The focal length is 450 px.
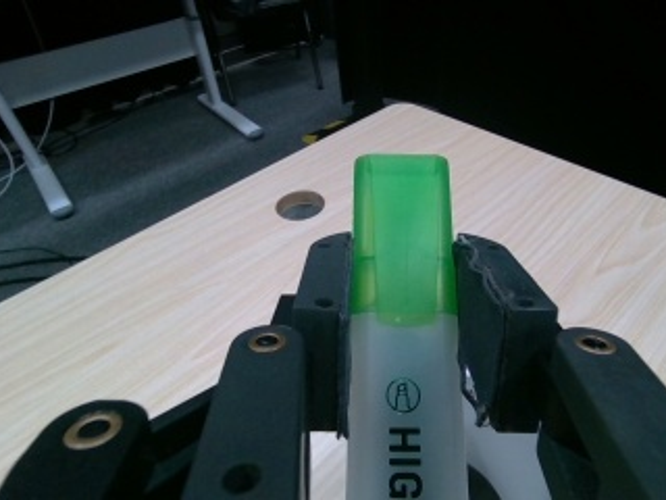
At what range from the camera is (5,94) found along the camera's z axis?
1.671m

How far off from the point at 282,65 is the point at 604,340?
258.6cm

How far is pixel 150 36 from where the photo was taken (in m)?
1.807

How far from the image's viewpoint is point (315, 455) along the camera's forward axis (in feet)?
0.902

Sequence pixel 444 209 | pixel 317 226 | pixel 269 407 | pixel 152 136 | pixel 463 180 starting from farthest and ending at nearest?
pixel 152 136 → pixel 463 180 → pixel 317 226 → pixel 444 209 → pixel 269 407

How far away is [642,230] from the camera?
39.5cm

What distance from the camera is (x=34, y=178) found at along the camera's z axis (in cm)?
171.9

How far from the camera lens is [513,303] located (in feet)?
0.245

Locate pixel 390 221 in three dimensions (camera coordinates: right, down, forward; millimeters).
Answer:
(14, -7, 109)

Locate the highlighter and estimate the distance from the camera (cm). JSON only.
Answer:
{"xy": [402, 271], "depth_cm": 10.2}

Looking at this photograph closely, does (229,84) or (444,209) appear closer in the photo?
(444,209)

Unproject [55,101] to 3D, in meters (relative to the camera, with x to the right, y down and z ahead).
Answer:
(-1.190, -0.640, 2.023)

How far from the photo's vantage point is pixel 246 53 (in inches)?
96.50

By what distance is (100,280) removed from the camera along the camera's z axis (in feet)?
1.356

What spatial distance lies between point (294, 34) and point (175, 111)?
2.614 ft

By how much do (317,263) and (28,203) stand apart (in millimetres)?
1930

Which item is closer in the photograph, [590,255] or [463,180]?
[590,255]

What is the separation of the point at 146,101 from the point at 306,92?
2.569 feet
